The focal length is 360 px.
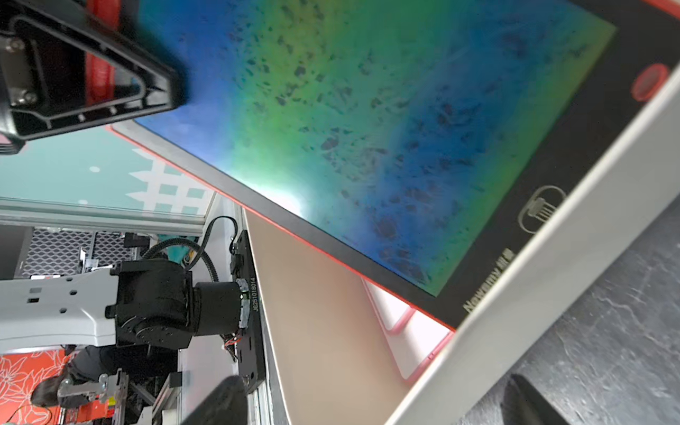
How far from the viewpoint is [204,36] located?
0.526ft

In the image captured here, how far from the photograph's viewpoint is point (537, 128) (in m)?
0.121

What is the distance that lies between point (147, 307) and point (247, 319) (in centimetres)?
11.1

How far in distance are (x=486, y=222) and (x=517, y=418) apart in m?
0.075

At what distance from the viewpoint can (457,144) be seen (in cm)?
13.5

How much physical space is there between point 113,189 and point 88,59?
2.054 ft

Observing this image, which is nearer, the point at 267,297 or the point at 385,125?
the point at 385,125

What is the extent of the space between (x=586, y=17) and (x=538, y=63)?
0.69 inches

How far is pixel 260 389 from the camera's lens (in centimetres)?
43.5

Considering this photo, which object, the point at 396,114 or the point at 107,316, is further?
the point at 107,316

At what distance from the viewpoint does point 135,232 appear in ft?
2.608

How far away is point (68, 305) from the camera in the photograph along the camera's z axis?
0.397 m

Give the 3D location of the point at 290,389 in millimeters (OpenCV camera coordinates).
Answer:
(-24, 84, 187)

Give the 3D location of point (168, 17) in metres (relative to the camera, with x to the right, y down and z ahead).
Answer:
(-0.074, -0.080, 0.162)

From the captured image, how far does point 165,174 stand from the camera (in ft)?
2.357

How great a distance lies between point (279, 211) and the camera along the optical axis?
18.4cm

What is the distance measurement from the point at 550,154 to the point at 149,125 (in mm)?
188

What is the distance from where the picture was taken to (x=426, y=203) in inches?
5.93

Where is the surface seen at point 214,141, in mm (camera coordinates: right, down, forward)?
(-61, -33, 182)

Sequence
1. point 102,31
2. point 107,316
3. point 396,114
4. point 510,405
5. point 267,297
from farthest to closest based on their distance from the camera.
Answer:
point 107,316 > point 267,297 > point 102,31 > point 396,114 > point 510,405

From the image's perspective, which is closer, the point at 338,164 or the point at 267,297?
the point at 338,164

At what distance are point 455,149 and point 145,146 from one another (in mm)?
160

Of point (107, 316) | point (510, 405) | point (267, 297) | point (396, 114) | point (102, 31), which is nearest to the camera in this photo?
point (510, 405)
